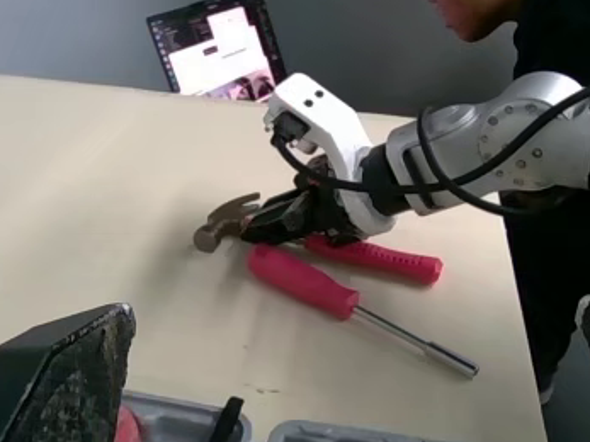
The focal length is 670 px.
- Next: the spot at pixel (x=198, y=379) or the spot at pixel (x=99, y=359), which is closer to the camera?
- The closer one is the spot at pixel (x=99, y=359).
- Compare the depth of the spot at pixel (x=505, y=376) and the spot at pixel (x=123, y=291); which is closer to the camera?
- Closer: the spot at pixel (x=505, y=376)
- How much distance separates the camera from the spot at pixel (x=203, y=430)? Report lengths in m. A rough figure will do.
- I'd say 0.33 metres.
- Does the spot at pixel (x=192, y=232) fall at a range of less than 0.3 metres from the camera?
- No.
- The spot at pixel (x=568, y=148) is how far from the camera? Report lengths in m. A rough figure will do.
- 0.34 metres from the camera.
